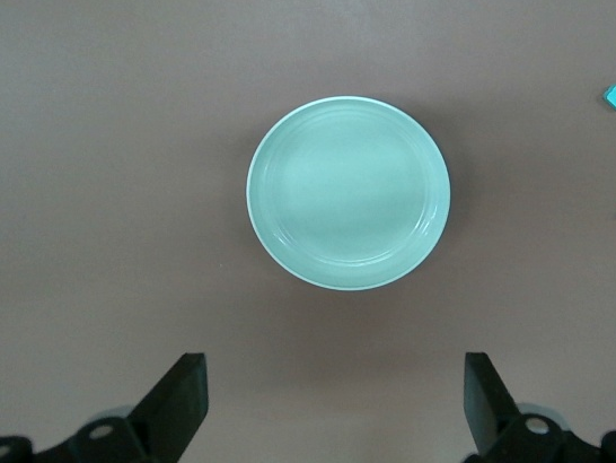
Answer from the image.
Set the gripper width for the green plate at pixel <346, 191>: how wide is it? 0.195 metres wide.
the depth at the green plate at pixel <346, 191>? Maybe 0.441 metres.
